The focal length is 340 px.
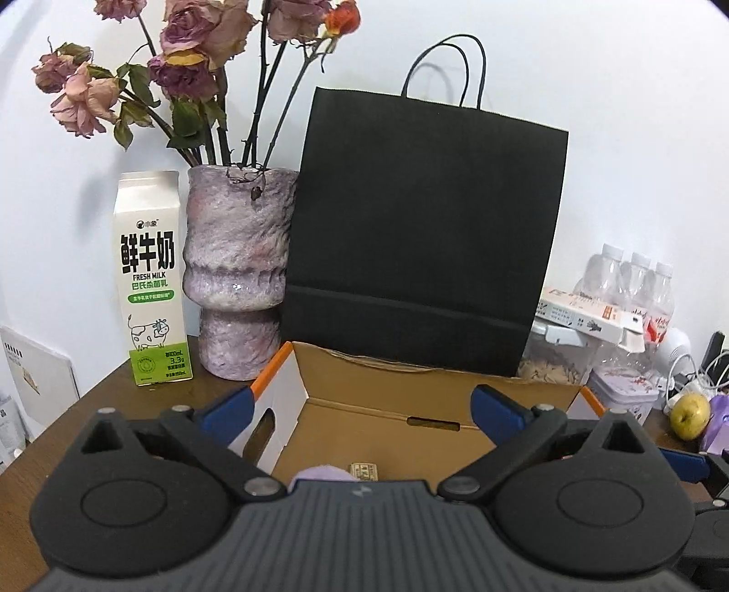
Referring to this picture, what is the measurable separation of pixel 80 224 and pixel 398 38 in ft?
2.001

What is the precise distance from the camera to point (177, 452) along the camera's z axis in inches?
2.93

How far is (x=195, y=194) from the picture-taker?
0.999 feet

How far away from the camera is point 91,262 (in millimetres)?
474

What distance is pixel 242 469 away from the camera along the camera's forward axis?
0.064m

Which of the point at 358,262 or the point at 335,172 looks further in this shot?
the point at 358,262

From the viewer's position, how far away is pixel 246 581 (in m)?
0.035

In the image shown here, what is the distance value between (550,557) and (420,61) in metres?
0.472

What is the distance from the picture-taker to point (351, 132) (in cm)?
29.1

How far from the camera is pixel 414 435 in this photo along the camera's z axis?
0.332 m

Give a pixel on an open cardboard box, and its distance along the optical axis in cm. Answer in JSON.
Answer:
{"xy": [387, 401], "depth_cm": 35.2}

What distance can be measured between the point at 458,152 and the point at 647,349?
1.396 feet

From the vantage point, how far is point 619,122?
1.107ft

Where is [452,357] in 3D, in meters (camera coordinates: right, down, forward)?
(0.093, 0.056, 0.342)

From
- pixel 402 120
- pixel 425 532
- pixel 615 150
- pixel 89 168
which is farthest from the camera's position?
pixel 89 168

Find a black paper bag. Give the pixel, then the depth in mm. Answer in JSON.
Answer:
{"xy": [424, 237], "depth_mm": 312}

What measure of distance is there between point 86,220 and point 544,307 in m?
0.727

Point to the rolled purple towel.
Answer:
(324, 474)

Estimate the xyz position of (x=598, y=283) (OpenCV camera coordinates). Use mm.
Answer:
(333, -29, 399)

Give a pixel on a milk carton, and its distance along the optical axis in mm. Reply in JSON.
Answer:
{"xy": [153, 283], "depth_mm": 305}

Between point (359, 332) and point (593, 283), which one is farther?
point (593, 283)
